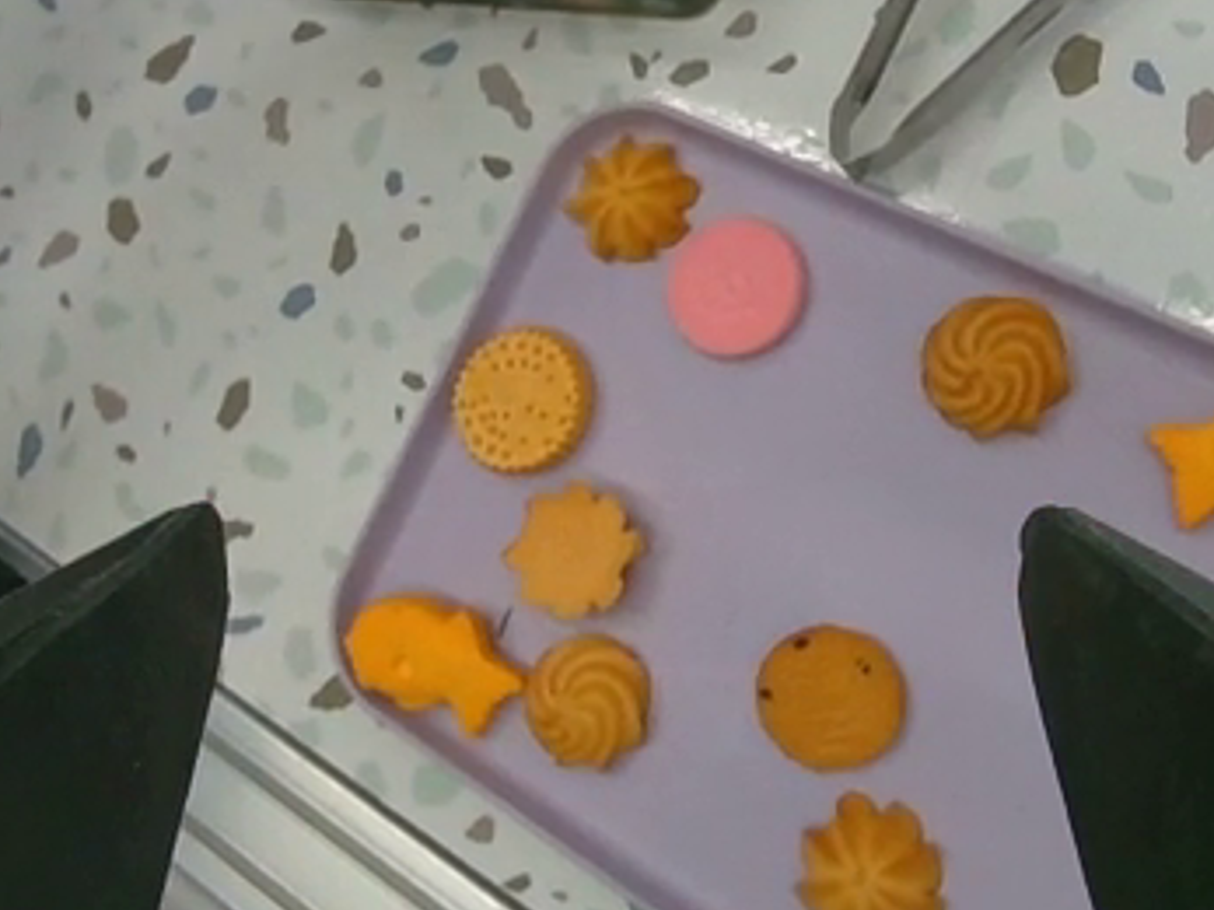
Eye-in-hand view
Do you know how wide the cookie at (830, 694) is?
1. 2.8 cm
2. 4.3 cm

2

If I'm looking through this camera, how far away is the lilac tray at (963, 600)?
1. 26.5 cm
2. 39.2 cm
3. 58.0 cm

2

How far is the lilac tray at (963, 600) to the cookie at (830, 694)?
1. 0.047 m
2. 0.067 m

1

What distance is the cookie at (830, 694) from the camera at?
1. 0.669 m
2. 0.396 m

2

